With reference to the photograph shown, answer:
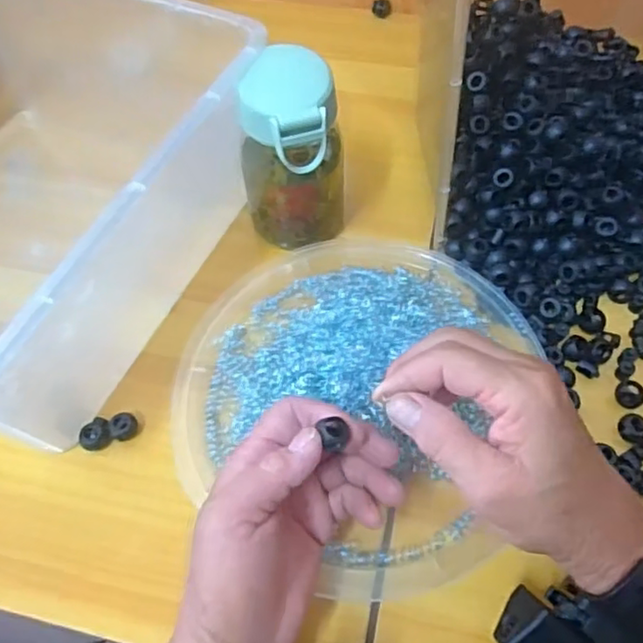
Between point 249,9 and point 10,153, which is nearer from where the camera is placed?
point 10,153

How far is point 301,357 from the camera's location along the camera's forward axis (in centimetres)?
39.6

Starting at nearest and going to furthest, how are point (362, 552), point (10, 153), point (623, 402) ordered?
point (362, 552) → point (623, 402) → point (10, 153)

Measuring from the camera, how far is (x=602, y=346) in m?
0.413

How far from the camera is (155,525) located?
15.11 inches

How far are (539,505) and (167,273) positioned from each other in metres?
0.281

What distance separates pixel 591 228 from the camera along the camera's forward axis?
439 millimetres

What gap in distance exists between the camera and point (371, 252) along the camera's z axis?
18.10 inches

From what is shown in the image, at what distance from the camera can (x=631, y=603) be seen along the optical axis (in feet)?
0.894

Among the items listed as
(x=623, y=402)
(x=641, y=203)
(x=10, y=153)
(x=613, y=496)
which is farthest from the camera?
(x=10, y=153)

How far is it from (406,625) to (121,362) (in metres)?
0.239

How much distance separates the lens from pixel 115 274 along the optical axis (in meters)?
0.356

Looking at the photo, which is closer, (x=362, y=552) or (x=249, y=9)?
(x=362, y=552)

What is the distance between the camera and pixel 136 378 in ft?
1.393

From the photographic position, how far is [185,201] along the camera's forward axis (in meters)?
0.399

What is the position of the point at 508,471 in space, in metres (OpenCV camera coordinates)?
(0.080, 0.064, 0.268)

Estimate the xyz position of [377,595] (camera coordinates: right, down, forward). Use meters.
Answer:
(0.032, 0.154, 0.357)

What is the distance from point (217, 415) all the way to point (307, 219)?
155 millimetres

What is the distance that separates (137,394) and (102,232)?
140 mm

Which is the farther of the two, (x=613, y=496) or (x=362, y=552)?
(x=362, y=552)

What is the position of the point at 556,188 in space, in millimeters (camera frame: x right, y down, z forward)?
(173, -98, 447)

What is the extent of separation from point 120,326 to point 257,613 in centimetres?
19.7

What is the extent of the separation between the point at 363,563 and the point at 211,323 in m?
0.184
